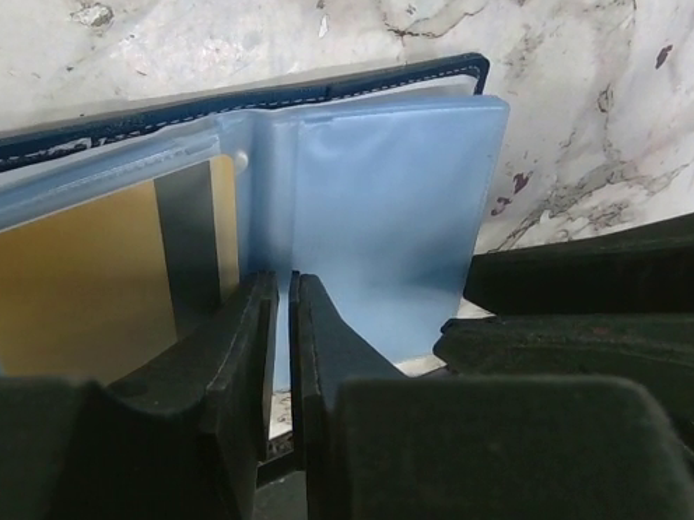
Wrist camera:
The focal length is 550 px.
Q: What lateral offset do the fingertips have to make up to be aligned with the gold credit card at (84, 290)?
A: left: 1.6in
